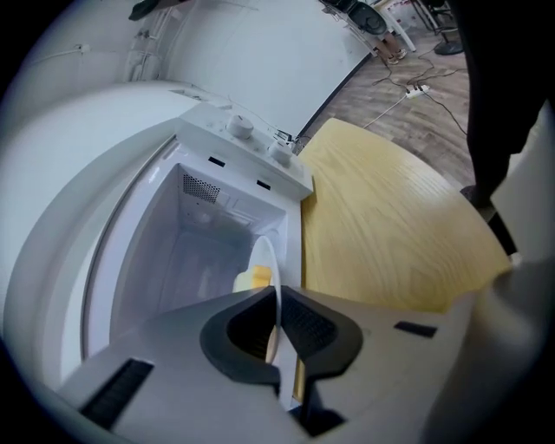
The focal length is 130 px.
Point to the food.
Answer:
(257,277)

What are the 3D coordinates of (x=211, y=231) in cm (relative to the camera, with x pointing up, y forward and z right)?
(-2.5, 31.0, -17.1)

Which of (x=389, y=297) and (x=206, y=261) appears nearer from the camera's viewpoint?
(x=389, y=297)

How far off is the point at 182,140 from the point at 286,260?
0.745 ft

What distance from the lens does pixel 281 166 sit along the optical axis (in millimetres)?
203

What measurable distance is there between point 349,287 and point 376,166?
170mm

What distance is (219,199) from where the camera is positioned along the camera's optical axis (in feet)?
0.650

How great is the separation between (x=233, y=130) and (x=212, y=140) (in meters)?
0.034

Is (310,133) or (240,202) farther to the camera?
(310,133)

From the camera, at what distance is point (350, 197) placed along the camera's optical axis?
0.182m

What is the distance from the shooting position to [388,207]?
0.425 ft

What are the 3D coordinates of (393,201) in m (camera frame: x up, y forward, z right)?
(0.023, 0.125, 0.136)

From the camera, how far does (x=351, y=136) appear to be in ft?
0.701

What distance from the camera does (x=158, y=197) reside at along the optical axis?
118mm

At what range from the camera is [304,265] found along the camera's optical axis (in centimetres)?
21.1

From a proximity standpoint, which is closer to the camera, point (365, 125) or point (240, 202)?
point (240, 202)

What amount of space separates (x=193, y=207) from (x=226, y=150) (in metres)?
0.128

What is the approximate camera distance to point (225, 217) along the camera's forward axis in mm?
246
